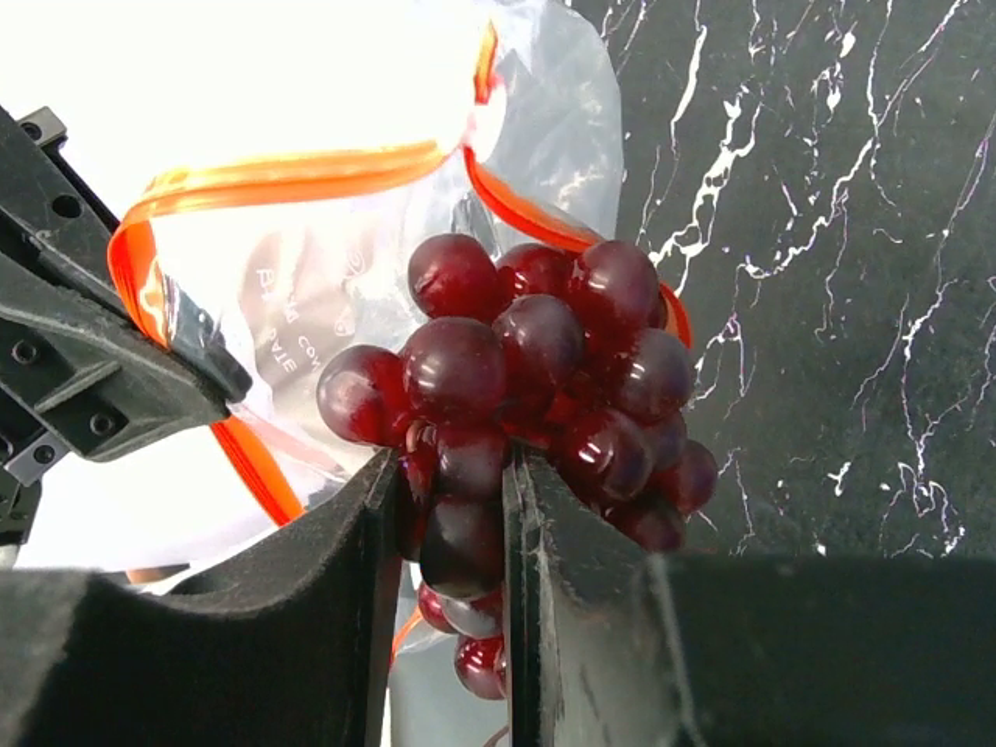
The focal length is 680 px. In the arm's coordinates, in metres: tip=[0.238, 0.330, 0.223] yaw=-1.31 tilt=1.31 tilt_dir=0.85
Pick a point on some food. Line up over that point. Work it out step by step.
Food: at (543, 364)
Where the gripper would land: (967, 440)
Error right in the image ≈ 0.027 m, ignoring height (the point only appears left of the landing spot because of the viewpoint)
Error up in the image ≈ 0.019 m
Image right, in the arm's axes = (cos(yaw), sin(yaw)) = (cos(-1.31), sin(-1.31)) = (0.258, -0.966)
Image up, in the arm's axes = (-sin(yaw), cos(yaw)) = (0.966, 0.258)
Move = error right * image right + error up * image up = 0.027 * (0.258, -0.966) + 0.019 * (0.966, 0.258) = (0.025, -0.021) m
Target = tip + move = (0.238, 0.330) + (0.025, -0.021) = (0.263, 0.309) m
Distance to move = sqrt(0.025^2 + (-0.021)^2) = 0.033 m
Lined up already (within 0.02 m)? 0.033 >= 0.02, so no
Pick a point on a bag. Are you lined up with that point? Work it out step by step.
Bag: at (260, 279)
Where the gripper would land: (967, 440)
Error right in the image ≈ -0.023 m
Error up in the image ≈ 0.041 m
Image right, in the arm's axes = (cos(yaw), sin(yaw)) = (cos(-1.31), sin(-1.31)) = (0.258, -0.966)
Image up, in the arm's axes = (-sin(yaw), cos(yaw)) = (0.966, 0.258)
Move = error right * image right + error up * image up = -0.023 * (0.258, -0.966) + 0.041 * (0.966, 0.258) = (0.034, 0.033) m
Target = tip + move = (0.238, 0.330) + (0.034, 0.033) = (0.272, 0.363) m
Distance to move = sqrt(0.034^2 + 0.033^2) = 0.047 m
Lined up (within 0.02 m)? 0.047 >= 0.02, so no
